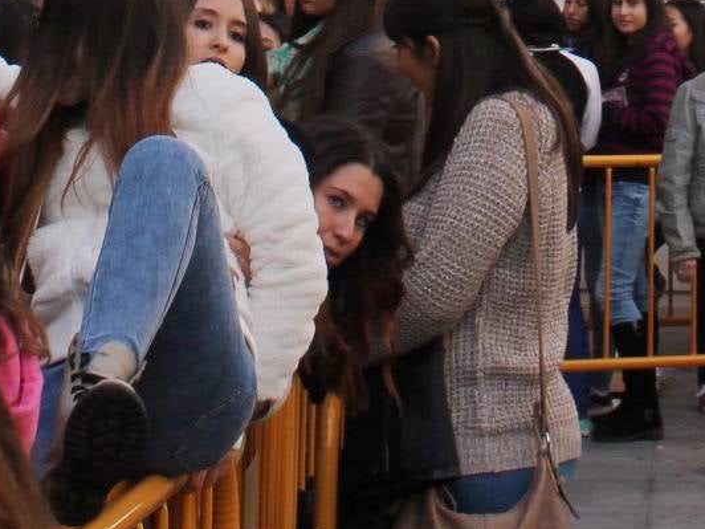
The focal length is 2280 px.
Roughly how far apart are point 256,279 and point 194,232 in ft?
2.16

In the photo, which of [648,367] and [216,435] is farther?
[648,367]

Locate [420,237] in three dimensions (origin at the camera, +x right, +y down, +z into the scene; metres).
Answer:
(0.14, -0.05, 4.61)

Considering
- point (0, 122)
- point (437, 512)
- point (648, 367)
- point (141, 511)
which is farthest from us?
point (648, 367)

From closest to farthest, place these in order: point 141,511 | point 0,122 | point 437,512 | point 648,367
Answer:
1. point 141,511
2. point 0,122
3. point 437,512
4. point 648,367

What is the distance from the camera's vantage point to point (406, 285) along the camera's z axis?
179 inches

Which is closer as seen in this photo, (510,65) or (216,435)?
(216,435)

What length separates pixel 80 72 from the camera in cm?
380

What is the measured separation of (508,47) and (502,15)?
81 millimetres

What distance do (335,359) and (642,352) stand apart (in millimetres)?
5377

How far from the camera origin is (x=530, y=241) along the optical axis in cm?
465

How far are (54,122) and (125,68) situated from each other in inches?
5.8

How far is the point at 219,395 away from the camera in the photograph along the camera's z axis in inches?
135

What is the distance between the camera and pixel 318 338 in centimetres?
459

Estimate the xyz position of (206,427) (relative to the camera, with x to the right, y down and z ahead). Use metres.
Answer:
(-0.22, 0.24, 3.43)

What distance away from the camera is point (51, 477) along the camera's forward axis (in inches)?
126

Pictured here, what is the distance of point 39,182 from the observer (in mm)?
3793

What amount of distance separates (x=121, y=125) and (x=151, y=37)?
0.57ft

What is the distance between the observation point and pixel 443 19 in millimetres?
4741

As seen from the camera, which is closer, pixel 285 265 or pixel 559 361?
pixel 285 265

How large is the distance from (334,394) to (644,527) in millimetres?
3398

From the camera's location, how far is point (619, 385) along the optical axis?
10.8 m

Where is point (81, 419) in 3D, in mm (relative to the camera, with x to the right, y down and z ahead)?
(-353, 203, 3033)
